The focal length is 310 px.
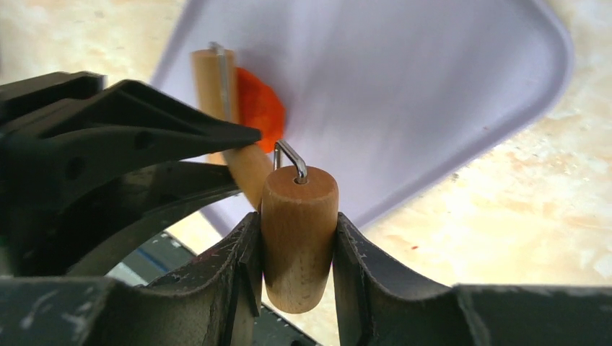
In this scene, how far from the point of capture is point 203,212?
0.335 meters

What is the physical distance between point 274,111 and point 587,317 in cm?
22.0

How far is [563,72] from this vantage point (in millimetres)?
166

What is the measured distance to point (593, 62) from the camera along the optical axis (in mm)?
160

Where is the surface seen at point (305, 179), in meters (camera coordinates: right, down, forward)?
(0.000, 0.002, 0.116)

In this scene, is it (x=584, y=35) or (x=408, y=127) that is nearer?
(x=584, y=35)

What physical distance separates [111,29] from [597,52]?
0.373 m

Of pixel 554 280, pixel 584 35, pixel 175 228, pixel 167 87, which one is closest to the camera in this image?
pixel 584 35

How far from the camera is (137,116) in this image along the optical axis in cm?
15.2

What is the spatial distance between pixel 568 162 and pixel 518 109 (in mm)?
43

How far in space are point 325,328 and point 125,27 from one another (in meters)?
0.360

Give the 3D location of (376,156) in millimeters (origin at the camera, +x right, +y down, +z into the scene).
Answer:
(52, -14, 230)

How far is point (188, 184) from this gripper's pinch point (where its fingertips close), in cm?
6.7

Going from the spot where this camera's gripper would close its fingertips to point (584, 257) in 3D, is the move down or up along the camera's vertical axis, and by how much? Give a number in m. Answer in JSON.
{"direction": "down", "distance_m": 0.032}

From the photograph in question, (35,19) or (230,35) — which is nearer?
(230,35)

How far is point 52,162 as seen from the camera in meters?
0.087

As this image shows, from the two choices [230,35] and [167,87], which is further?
[167,87]

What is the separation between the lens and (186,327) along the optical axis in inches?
2.03

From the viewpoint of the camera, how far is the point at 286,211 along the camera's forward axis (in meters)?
0.108

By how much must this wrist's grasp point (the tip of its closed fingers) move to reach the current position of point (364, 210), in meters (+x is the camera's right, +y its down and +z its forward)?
(0.051, 0.008, 0.104)

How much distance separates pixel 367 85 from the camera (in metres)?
0.213

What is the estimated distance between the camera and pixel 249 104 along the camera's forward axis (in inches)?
9.09

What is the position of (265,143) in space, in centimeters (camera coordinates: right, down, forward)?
(-3.2, -2.5, 24.5)

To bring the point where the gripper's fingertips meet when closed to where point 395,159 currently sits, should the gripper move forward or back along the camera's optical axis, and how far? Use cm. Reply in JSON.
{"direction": "forward", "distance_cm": 7.6}

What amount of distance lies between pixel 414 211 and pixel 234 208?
0.175m

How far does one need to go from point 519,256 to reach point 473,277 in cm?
3.7

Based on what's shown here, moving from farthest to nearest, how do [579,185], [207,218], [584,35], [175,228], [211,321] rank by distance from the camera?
[175,228], [207,218], [579,185], [584,35], [211,321]
